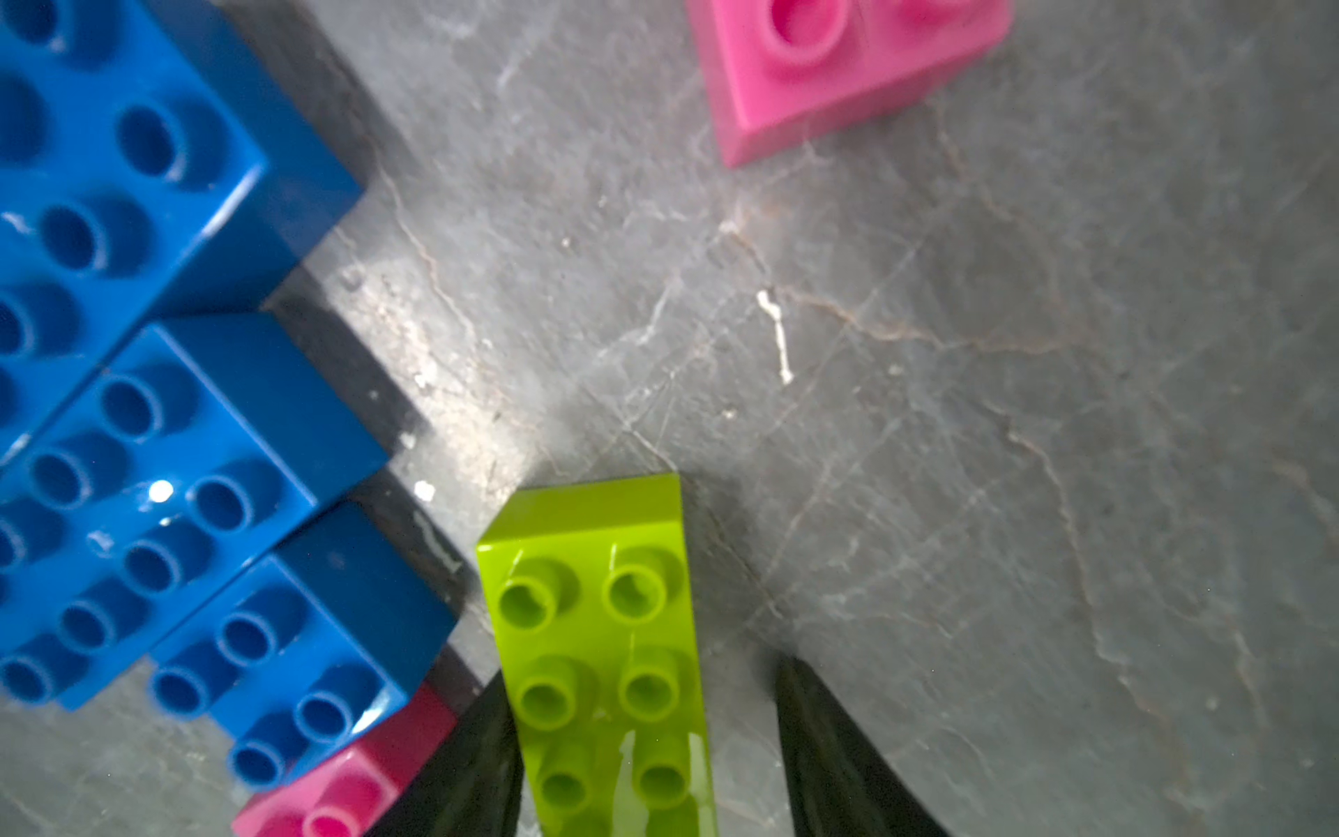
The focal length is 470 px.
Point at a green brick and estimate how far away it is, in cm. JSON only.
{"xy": [583, 568], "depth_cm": 7.1}
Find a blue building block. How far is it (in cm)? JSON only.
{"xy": [206, 446], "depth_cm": 6.8}
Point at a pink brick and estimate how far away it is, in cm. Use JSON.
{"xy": [806, 65], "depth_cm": 5.2}
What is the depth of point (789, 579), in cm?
9.1
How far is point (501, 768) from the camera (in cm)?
7.8
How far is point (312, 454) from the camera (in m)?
0.07
